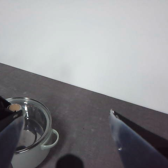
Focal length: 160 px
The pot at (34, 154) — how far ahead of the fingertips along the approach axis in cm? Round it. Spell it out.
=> twenty-five centimetres
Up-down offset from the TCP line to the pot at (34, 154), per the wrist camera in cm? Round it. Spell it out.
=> twenty-nine centimetres down
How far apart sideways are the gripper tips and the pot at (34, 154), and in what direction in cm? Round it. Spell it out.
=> ten centimetres to the left
